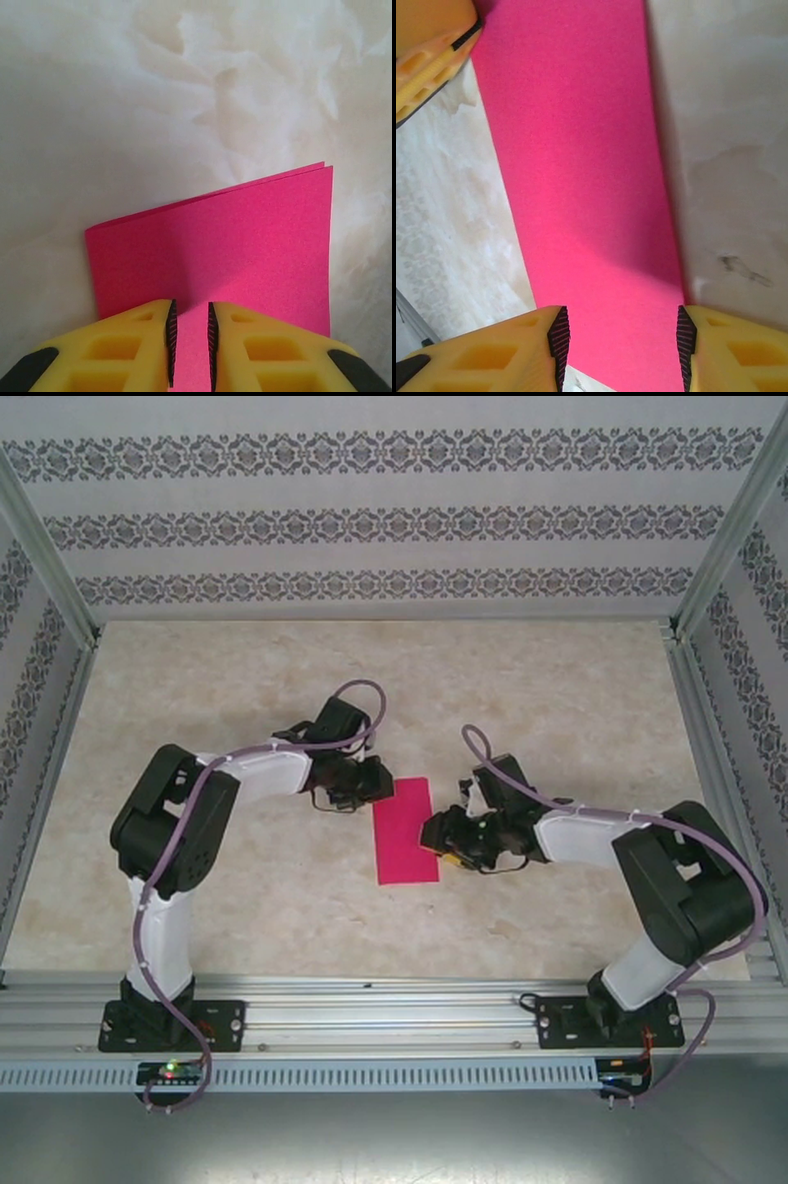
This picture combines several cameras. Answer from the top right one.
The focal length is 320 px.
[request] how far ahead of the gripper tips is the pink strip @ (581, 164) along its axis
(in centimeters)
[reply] 3.7 centimeters
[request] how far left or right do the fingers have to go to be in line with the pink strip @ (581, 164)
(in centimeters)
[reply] Left by 1.4 centimeters
